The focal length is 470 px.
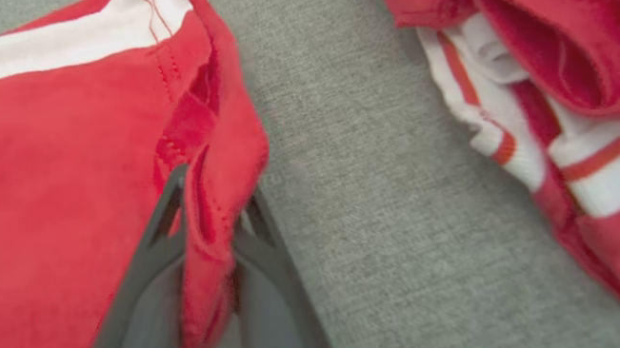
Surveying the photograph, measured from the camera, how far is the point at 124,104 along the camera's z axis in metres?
0.129

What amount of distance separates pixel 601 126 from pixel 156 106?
10.4cm

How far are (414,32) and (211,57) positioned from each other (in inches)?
2.52

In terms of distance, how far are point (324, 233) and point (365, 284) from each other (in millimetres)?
15

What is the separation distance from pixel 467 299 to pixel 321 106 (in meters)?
0.062

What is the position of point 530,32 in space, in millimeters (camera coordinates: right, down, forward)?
(48, -32, 117)

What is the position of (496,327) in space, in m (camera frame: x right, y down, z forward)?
(0.038, 0.032, 0.113)

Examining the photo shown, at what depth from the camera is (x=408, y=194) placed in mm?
128

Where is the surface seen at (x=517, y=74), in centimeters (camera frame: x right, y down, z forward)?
(4.7, -2.3, 12.2)

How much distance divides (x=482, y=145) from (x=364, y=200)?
0.030 meters

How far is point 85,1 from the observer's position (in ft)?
0.514

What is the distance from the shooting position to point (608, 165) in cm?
11.0

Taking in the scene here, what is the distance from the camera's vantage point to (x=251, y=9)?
0.168 meters

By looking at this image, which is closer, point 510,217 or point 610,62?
point 610,62

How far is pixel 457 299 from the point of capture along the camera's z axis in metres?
0.116

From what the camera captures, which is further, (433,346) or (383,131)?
(383,131)

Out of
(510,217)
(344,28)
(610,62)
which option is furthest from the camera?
(344,28)

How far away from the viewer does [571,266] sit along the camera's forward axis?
11.8cm

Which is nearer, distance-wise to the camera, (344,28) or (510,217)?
(510,217)

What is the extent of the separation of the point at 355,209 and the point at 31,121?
0.094 meters

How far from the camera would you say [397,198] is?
0.128 m

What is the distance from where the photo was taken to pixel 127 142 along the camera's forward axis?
0.122 meters

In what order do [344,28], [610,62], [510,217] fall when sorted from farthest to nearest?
1. [344,28]
2. [510,217]
3. [610,62]
